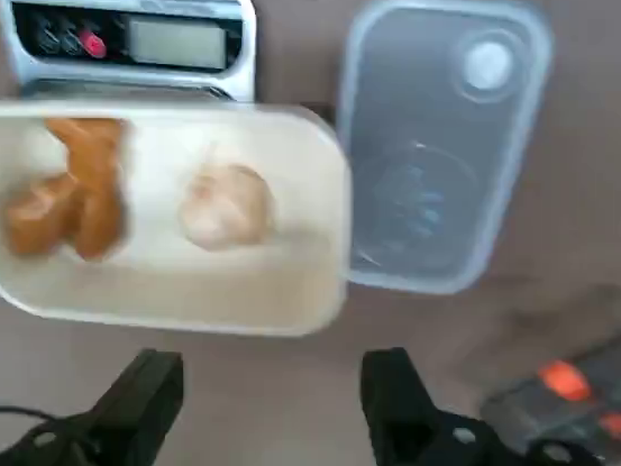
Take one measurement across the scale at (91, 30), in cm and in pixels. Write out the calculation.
Actual size ≈ 15.2 cm
Edge pixels: (1, 26), (255, 34)
Apparent size = √((255 − 1)² + (34 − 26)²) = 254 px
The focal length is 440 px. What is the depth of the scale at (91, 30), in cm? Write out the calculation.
Distance = focal length × actual size ÷ apparent size = 440 × 15.2 ÷ 254 = 26.3 cm
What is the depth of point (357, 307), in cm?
33.5
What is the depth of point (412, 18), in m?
0.24
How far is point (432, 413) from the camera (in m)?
0.10
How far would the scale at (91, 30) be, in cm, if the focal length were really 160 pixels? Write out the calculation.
Distance = focal length × actual size ÷ apparent size = 160 × 15.2 ÷ 254 = 9.6 cm
